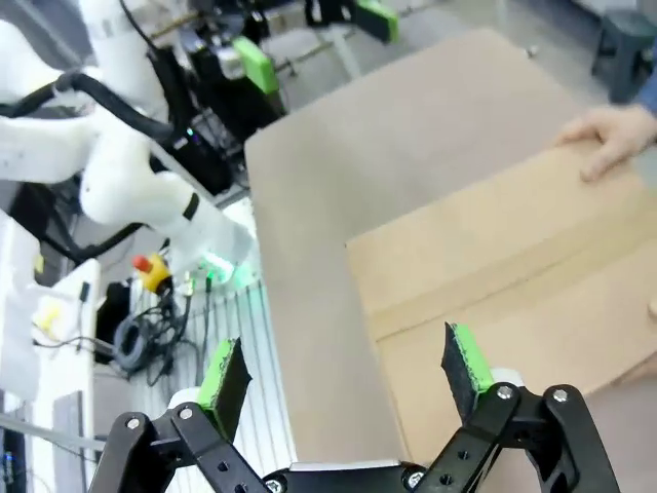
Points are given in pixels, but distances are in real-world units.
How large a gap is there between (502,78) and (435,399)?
56.3 cm

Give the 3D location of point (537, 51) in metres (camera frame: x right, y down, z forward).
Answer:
(1.193, -1.172, 1.682)

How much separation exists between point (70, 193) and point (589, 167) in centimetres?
357.1

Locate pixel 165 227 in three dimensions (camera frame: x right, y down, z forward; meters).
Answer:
(-0.302, -0.053, 0.644)

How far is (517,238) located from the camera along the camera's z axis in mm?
338

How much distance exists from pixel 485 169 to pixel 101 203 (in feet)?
1.884

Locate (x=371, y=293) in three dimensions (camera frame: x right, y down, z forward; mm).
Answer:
(42, 38, 377)

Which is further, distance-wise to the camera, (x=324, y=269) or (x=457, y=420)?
(x=324, y=269)

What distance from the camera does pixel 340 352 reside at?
472mm

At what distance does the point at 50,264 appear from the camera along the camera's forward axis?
2.585 metres

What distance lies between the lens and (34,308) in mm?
798

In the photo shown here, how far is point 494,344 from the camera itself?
0.999 ft

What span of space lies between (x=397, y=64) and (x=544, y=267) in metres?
0.562

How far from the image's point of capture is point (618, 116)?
0.312 meters

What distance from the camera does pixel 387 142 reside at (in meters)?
0.603

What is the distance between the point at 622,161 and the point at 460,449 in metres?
0.412

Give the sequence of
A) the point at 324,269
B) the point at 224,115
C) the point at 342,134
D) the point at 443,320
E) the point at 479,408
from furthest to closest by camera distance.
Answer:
the point at 224,115 > the point at 342,134 > the point at 324,269 > the point at 443,320 > the point at 479,408

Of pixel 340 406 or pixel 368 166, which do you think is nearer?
pixel 340 406

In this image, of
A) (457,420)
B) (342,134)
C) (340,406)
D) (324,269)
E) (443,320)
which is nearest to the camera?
(457,420)

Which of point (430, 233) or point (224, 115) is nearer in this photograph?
point (430, 233)

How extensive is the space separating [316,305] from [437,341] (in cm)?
22.4

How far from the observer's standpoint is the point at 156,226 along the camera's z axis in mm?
634

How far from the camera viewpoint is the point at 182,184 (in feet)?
2.131
